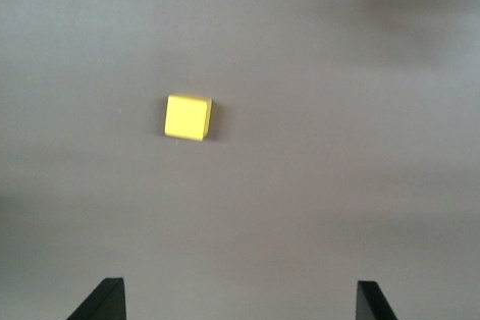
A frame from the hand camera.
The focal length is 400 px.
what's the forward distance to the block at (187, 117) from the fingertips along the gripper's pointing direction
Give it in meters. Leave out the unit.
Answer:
0.351
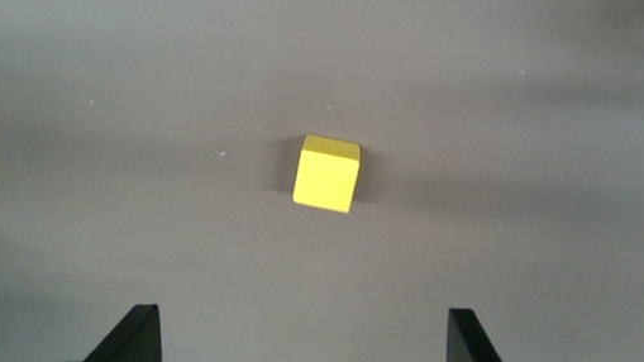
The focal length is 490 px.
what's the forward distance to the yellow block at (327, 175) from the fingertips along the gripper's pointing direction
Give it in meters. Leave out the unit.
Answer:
0.257
